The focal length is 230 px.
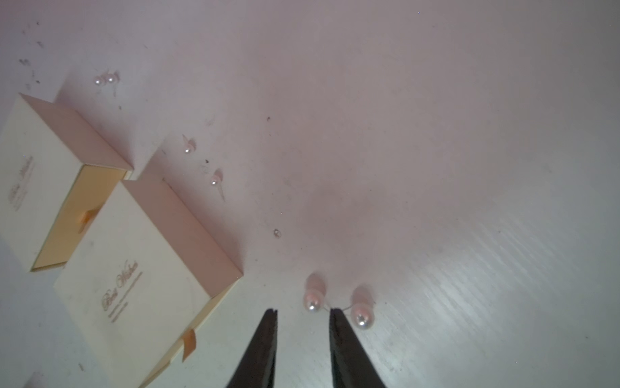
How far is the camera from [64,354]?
0.652 feet

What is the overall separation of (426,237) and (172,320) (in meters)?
0.15

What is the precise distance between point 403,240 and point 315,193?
0.193ft

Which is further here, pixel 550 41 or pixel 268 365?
pixel 550 41

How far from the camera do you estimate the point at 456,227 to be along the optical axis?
130 millimetres

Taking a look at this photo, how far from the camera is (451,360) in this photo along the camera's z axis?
0.13 metres

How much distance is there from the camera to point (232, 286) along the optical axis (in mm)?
160

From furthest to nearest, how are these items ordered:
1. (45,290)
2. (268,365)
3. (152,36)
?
(45,290) > (152,36) > (268,365)

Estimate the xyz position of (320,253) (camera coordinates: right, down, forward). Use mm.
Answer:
(6, 36, 147)

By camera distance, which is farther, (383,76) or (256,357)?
(383,76)

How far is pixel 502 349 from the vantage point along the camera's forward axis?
124 millimetres

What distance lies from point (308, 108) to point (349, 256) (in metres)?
0.09

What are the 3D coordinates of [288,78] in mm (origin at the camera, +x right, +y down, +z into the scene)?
(-15, -73, 154)

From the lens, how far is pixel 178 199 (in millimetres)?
170

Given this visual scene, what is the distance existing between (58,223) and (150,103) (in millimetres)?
107

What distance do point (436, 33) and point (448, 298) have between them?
14.1 centimetres

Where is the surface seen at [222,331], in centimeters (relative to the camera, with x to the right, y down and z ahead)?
(-6.3, 9.2, 16.2)

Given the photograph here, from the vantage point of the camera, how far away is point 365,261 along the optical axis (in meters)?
0.14

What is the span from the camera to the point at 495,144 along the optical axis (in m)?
0.13

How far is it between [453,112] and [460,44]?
0.117 ft

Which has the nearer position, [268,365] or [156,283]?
[268,365]

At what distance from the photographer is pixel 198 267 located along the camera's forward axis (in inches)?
5.35

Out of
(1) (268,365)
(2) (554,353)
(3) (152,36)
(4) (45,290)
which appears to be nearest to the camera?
(1) (268,365)
